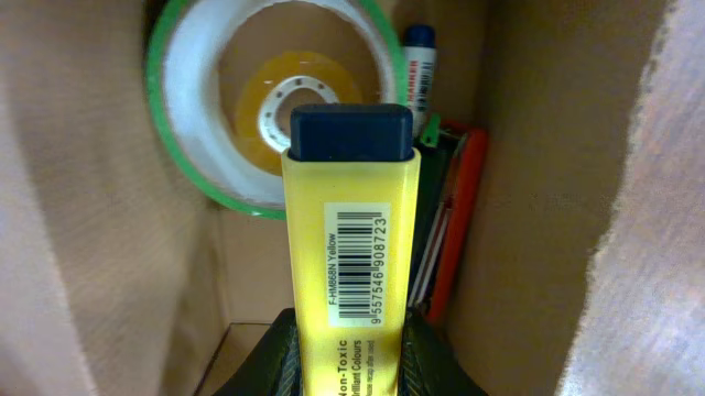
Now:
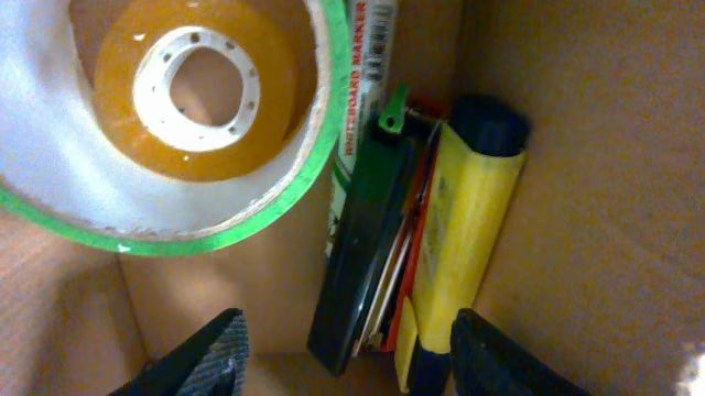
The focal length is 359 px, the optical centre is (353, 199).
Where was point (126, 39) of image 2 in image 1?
[259, 83]
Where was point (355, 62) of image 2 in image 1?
[409, 99]
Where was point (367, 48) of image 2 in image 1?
[417, 90]
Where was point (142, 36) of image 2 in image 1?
[269, 82]
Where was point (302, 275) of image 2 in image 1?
hidden
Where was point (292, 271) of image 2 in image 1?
hidden
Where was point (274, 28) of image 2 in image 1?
[353, 75]
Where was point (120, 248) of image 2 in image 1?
[254, 213]
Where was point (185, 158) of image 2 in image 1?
hidden
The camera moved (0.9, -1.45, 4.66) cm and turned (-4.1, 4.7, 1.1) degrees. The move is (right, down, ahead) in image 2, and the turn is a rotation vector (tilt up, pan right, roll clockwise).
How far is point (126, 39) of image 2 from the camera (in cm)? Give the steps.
In image 1: (259, 83)
Lens distortion: small
With the camera's turn undone = (259, 83) rotated by (4.1, -4.7, -1.1) degrees = (221, 53)
Disparity in x = 221 − 126 = 95 px
Pixels from centre = 221 − 353 = -132 px
Depth = (focal length × move right − pixels from centre × move ahead) / disparity = (359 × 0.9 − (-132) × 4.66) / 95 = (323.1 − (-615.12)) / 95 = 938.22 / 95 = 9.9 cm
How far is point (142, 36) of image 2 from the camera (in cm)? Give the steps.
In image 1: (269, 82)
Lens distortion: small
With the camera's turn undone = (269, 82) rotated by (4.1, -4.7, -1.1) degrees = (232, 52)
Disparity in x = 232 − 142 = 90 px
Pixels from centre = 232 − 353 = -121 px
Depth = (focal length × move right − pixels from centre × move ahead) / disparity = (359 × 0.9 − (-121) × 4.66) / 90 = (323.1 − (-563.86)) / 90 = 886.96 / 90 = 9.9 cm
